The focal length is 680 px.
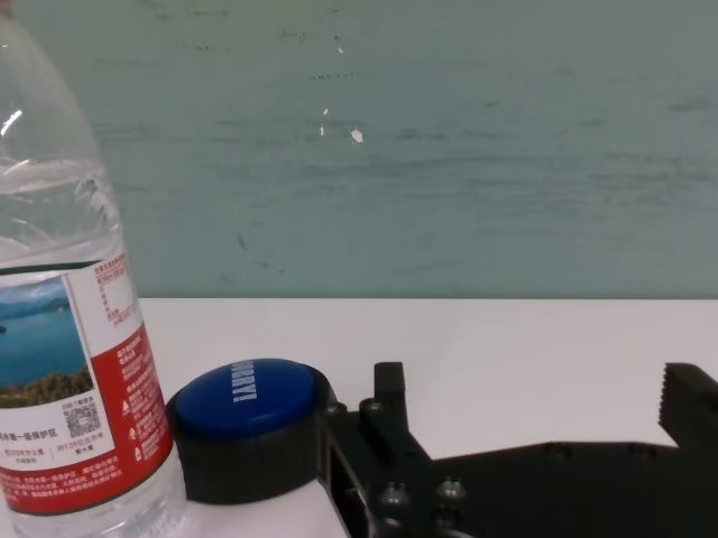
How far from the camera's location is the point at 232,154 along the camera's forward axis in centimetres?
51.9

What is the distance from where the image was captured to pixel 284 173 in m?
0.513

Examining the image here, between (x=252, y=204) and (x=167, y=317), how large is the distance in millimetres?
111

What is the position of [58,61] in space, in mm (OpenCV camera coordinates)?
(-241, -169, 531)

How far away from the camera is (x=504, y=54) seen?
1.456 feet

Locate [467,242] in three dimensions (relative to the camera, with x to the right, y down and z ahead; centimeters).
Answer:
(7.1, -2.6, 49.3)

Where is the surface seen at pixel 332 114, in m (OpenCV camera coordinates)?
(-0.026, -0.117, 0.487)

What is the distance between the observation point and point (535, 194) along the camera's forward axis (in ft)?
1.536

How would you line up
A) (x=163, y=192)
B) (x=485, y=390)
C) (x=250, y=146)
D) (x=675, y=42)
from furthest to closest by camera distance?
1. (x=163, y=192)
2. (x=250, y=146)
3. (x=675, y=42)
4. (x=485, y=390)

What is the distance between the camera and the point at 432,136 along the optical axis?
474 mm

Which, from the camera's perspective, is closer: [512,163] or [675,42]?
[675,42]

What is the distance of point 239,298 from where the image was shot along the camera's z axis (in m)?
0.555

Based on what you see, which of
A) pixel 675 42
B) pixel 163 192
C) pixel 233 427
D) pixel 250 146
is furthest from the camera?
pixel 163 192

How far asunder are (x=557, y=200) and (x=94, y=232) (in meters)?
0.325

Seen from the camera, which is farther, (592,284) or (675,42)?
(592,284)

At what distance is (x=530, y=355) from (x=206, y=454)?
204mm

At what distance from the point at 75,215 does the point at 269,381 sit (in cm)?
12.6

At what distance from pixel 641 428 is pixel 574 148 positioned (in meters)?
0.203

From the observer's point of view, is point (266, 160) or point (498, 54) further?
point (266, 160)

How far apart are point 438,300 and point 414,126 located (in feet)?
0.421

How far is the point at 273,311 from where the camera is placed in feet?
1.712

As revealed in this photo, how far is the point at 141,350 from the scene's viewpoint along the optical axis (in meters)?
0.252

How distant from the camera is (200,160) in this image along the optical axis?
52.8cm
